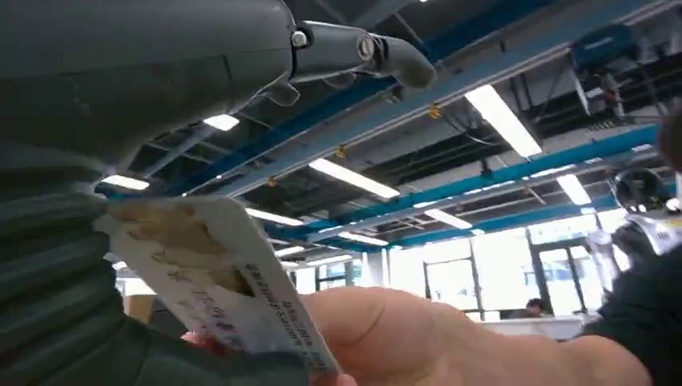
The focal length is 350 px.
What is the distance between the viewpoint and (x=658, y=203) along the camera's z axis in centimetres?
137.5

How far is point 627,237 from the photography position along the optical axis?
4.448ft

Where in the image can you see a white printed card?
(234, 297)
